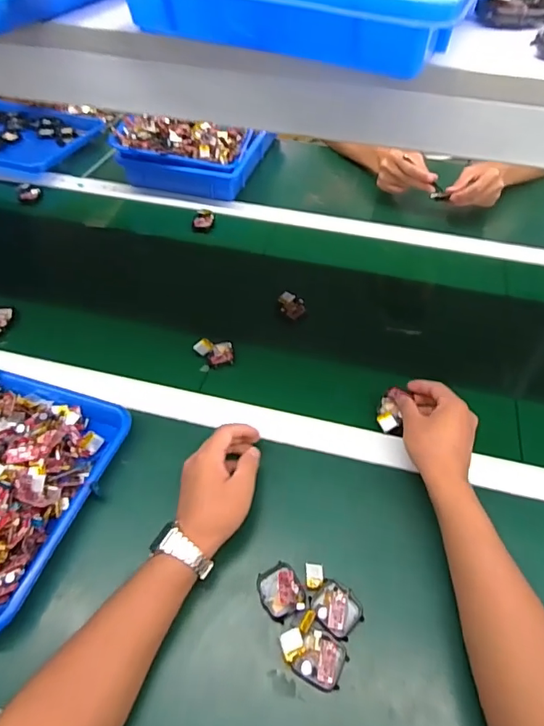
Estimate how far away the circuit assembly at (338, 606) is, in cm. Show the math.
Edge pixels: (305, 567), (363, 619)
Physical size ≈ 7.5 cm
Apparent size = √((363 - 305)² + (619 - 567)²) = 78 px
Focal length ≈ 480 px
Depth = focal length · physical size / apparent size = 480 · 7.5 / 78 = 46.2 cm
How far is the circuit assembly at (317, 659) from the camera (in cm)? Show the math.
Edge pixels: (282, 655), (346, 655)
Physical size ≈ 5.8 cm
Apparent size = 346 - 282 = 64 px
Depth = focal length · physical size / apparent size = 480 · 5.8 / 64 = 43.5 cm
